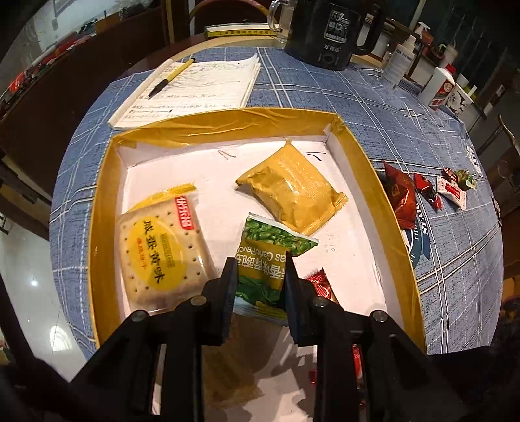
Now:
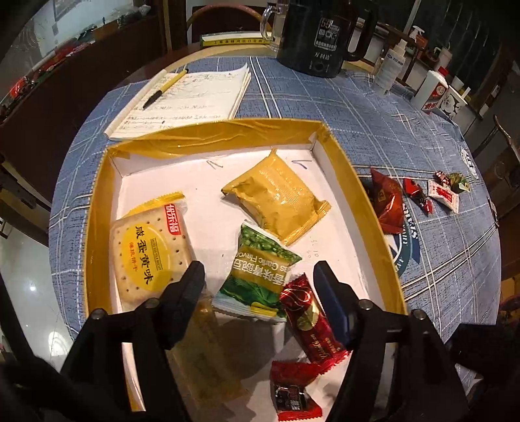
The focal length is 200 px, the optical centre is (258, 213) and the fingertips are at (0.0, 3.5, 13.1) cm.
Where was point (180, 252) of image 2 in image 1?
[193, 248]
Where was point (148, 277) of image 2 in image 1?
[159, 276]
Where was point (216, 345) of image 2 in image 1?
[232, 344]
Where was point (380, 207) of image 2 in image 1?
[394, 202]
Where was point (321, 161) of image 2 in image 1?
[336, 153]
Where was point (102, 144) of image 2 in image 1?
[105, 134]
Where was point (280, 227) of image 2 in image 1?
[298, 218]
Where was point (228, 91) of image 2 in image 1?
[238, 81]
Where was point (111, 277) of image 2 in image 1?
[117, 274]
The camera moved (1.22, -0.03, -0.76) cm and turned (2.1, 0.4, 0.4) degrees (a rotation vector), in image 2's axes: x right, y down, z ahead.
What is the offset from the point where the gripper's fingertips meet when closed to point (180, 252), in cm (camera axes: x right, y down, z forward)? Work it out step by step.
In image 1: (193, 248)
Lens distortion: too large to triangulate
Estimated depth ≈ 13.8 cm
Right of the camera ≈ -5.8 cm
Down from the camera ≈ 2.8 cm
Offset = (right, down, depth) - fingertips = (-5.8, 2.8, 13.8) - (0.0, 3.5, 13.1) = (-5.8, -0.7, 0.7) cm
Between the fingers? no
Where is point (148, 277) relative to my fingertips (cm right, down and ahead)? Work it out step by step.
In image 1: (159, 276)
Lens distortion: too large to triangulate
Estimated depth ≈ 12.6 cm
Right of the camera ≈ -8.1 cm
Down from the camera ≈ 4.7 cm
Offset = (right, down, depth) - fingertips = (-8.1, 4.7, 12.6) - (0.0, 3.5, 13.1) = (-8.1, 1.2, -0.5) cm
Between the fingers? no
